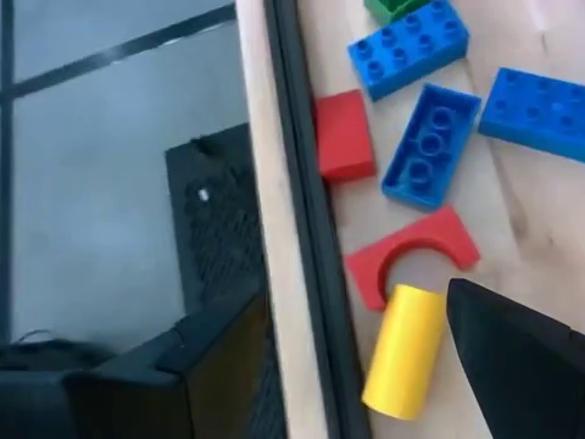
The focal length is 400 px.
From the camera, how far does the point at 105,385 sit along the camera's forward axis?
0.04 metres

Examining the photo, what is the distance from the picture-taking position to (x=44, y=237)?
143.6 cm

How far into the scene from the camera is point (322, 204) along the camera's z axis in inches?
8.74

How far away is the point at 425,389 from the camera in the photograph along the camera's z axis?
184 millimetres

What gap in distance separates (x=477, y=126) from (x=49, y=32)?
1.93 m

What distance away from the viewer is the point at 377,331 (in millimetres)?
213

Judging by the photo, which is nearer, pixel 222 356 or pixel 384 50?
pixel 222 356

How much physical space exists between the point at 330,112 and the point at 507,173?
0.11 m

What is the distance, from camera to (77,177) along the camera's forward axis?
144.7cm

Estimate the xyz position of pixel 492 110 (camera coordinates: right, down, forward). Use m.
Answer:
(0.107, -0.058, 0.202)

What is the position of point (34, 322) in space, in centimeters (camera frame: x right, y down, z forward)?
(-86.1, 34.6, 137.2)

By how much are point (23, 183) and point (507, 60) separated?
5.619ft

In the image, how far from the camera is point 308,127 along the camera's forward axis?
9.30 inches

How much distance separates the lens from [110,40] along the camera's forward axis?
5.057 feet

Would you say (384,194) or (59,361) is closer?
(384,194)

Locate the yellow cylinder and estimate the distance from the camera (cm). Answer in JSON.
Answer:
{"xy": [400, 349], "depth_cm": 18.3}

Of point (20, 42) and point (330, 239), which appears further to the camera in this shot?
point (20, 42)

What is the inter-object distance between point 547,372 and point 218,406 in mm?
56
